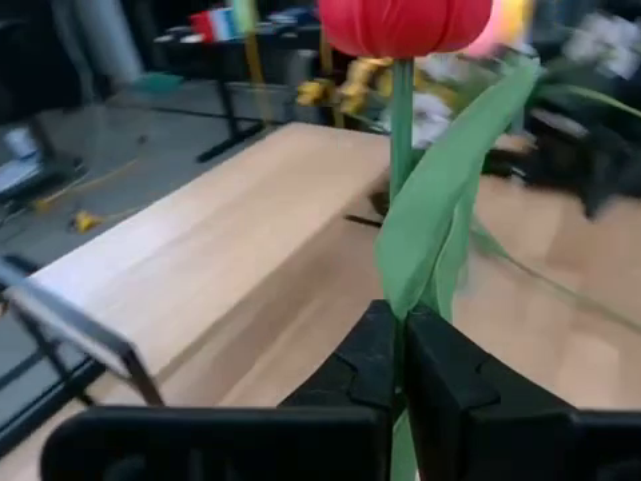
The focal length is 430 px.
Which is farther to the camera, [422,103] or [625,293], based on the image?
[625,293]

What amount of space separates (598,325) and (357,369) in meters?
0.479

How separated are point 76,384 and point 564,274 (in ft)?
1.849

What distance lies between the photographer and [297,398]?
6.1cm

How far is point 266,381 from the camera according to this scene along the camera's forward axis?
443mm

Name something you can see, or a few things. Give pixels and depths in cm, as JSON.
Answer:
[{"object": "broad green leaf", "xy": [449, 201], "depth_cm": 10.1}]

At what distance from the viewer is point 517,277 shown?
519 millimetres

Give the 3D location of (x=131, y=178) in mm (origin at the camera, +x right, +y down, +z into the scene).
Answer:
(-1280, -421, 3001)

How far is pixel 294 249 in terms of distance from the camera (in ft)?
1.240

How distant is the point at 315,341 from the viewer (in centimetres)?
47.8

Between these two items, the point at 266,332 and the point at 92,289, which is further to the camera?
the point at 266,332

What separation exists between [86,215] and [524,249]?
269.7 centimetres

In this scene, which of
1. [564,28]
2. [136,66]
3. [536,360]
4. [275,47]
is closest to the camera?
[564,28]

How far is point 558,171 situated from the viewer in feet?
2.173

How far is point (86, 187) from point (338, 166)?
2974 mm

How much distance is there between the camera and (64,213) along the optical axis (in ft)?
9.214

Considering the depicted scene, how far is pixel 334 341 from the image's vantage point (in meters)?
0.474

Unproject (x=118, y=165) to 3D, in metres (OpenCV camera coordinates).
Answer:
(-1.455, -0.543, 3.188)
